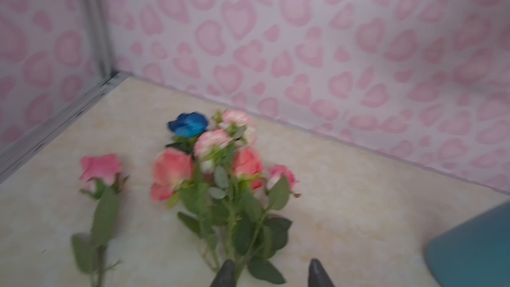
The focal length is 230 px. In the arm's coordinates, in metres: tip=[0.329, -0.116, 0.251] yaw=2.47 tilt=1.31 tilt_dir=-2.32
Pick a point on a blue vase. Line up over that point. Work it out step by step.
Blue vase: pixel (472, 268)
Going straight down, the gripper lands: below the image
Error right in the image ≈ 0.368 m
Error up in the image ≈ 0.093 m
Image right, in the arm's axes = (cos(yaw), sin(yaw)) = (cos(2.47), sin(2.47)) = (-0.783, 0.622)
Image up, in the arm's axes = (-sin(yaw), cos(yaw)) = (-0.622, -0.783)
Move = error right × image right + error up × image up = 0.368 × (-0.783, 0.622) + 0.093 × (-0.622, -0.783) = (-0.346, 0.156) m
New position = tip + move = (0.329, -0.116) + (-0.346, 0.156) = (-0.017, 0.040) m
Length of the move = √((-0.346)² + 0.156²) = 0.380 m
Lined up to begin with (within 0.02 m)? 0.380 ≥ 0.02, so no
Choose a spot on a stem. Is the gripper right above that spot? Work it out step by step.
Stem: pixel (102, 249)
Going straight down, the gripper lands: below the image
Error right in the image ≈ -0.154 m
Error up in the image ≈ 0.099 m
Image right, in the arm's axes = (cos(yaw), sin(yaw)) = (cos(2.47), sin(2.47)) = (-0.783, 0.622)
Image up, in the arm's axes = (-sin(yaw), cos(yaw)) = (-0.622, -0.783)
Move = error right × image right + error up × image up = -0.154 × (-0.783, 0.622) + 0.099 × (-0.622, -0.783) = (0.059, -0.173) m
New position = tip + move = (0.329, -0.116) + (0.059, -0.173) = (0.388, -0.289) m
Length of the move = √(0.059² + (-0.173)²) = 0.183 m
Lined up (within 0.02 m)? 0.183 ≥ 0.02, so no
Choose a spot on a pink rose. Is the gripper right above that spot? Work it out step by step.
Pink rose: pixel (174, 165)
Going straight down, the gripper lands: below the image
Error right in the image ≈ -0.094 m
Error up in the image ≈ 0.202 m
Image right, in the arm's axes = (cos(yaw), sin(yaw)) = (cos(2.47), sin(2.47)) = (-0.783, 0.622)
Image up, in the arm's axes = (-sin(yaw), cos(yaw)) = (-0.622, -0.783)
Move = error right × image right + error up × image up = -0.094 × (-0.783, 0.622) + 0.202 × (-0.622, -0.783) = (-0.052, -0.217) m
New position = tip + move = (0.329, -0.116) + (-0.052, -0.217) = (0.277, -0.333) m
Length of the move = √((-0.052)² + (-0.217)²) = 0.223 m
Lined up (within 0.02 m)? 0.223 ≥ 0.02, so no
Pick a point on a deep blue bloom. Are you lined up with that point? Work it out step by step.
Deep blue bloom: pixel (189, 124)
Going straight down, the gripper lands: below the image
Error right in the image ≈ -0.094 m
Error up in the image ≈ 0.295 m
Image right, in the arm's axes = (cos(yaw), sin(yaw)) = (cos(2.47), sin(2.47)) = (-0.783, 0.622)
Image up, in the arm's axes = (-sin(yaw), cos(yaw)) = (-0.622, -0.783)
Move = error right × image right + error up × image up = -0.094 × (-0.783, 0.622) + 0.295 × (-0.622, -0.783) = (-0.110, -0.289) m
New position = tip + move = (0.329, -0.116) + (-0.110, -0.289) = (0.219, -0.405) m
Length of the move = √((-0.110)² + (-0.289)²) = 0.309 m
Lined up (within 0.02 m)? 0.309 ≥ 0.02, so no
